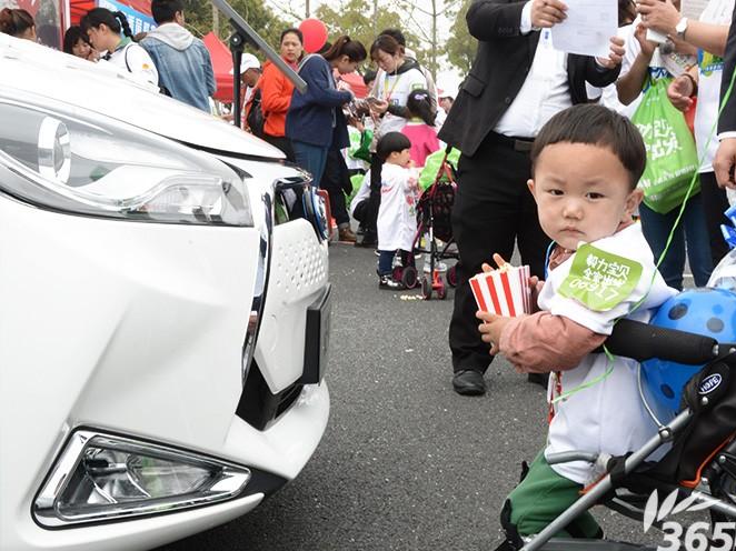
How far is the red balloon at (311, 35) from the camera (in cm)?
886.7
